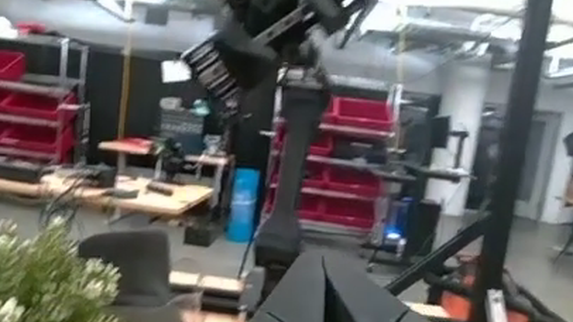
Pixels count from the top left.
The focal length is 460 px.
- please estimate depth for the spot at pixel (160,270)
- The estimated depth of the spot at pixel (160,270) from the camera is 0.646 meters.
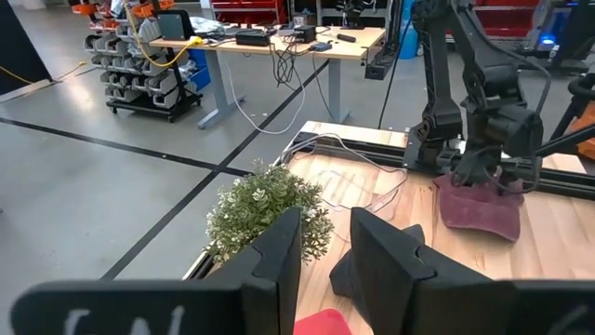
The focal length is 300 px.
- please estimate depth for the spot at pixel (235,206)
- The estimated depth of the spot at pixel (235,206) from the camera is 0.434 meters.
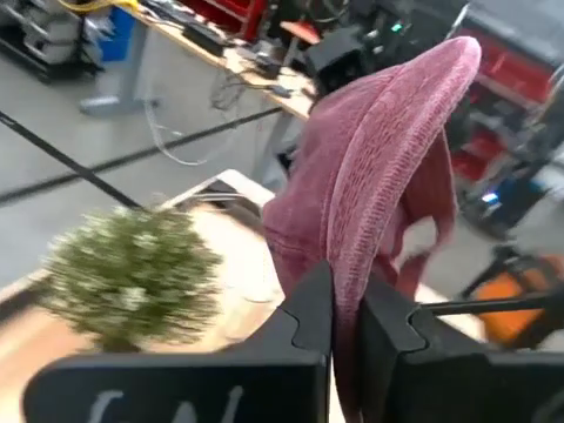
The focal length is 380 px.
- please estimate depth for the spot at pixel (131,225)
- The estimated depth of the spot at pixel (131,225) from the camera is 0.425 meters.
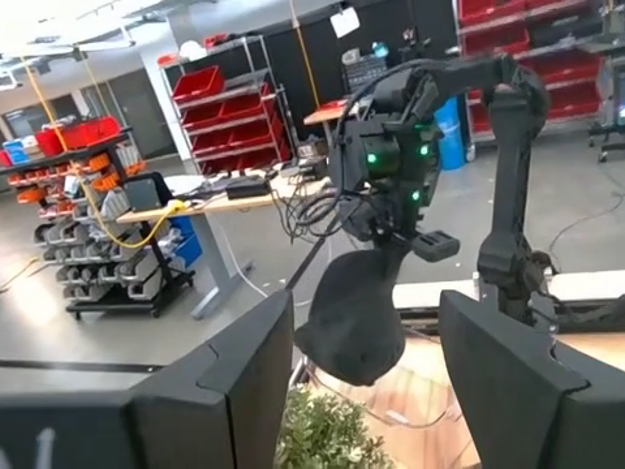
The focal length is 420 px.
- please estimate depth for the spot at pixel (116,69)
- The estimated depth of the spot at pixel (116,69) from the camera is 5.615 meters.
